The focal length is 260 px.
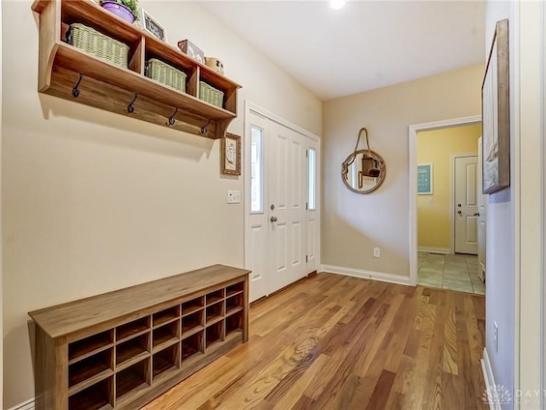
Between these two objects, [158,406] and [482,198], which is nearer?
[158,406]

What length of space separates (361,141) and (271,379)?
310cm

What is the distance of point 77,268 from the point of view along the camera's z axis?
56.2 inches

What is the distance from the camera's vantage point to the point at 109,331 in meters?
1.32

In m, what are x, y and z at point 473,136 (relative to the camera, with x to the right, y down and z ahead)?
(3.95, -1.34, 5.05)

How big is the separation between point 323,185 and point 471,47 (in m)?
2.25

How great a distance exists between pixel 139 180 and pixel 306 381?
5.25ft

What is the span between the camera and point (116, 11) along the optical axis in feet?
4.47

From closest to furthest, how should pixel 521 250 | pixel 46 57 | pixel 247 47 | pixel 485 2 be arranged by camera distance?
1. pixel 521 250
2. pixel 46 57
3. pixel 485 2
4. pixel 247 47

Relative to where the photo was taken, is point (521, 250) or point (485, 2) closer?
point (521, 250)

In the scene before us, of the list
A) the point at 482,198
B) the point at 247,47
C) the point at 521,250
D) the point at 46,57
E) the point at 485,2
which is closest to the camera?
the point at 521,250

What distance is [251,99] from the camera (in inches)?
103

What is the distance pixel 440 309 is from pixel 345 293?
93 centimetres

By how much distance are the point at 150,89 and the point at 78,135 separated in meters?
0.47

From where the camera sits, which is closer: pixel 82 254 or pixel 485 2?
pixel 82 254

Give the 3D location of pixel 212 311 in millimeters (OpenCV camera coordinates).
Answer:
(-437, 776, 1917)

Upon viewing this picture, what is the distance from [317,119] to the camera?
152 inches

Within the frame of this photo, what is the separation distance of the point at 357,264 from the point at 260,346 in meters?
2.21

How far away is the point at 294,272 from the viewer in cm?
333

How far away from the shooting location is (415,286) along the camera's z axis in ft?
10.5

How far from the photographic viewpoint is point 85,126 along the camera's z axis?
4.80 ft

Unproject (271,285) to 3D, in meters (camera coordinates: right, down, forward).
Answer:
(-0.01, 0.90, 2.91)

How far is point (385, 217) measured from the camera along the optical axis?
3456 mm
